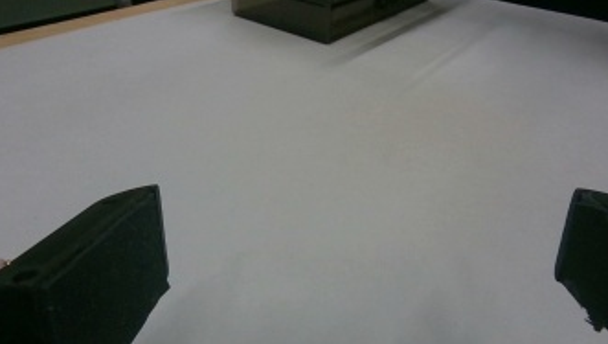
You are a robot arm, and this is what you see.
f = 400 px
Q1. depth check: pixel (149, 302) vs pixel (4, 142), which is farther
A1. pixel (4, 142)

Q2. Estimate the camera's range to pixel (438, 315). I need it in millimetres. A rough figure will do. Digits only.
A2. 159

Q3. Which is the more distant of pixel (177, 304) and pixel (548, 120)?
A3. pixel (548, 120)

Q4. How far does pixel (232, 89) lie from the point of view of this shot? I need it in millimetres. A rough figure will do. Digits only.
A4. 313

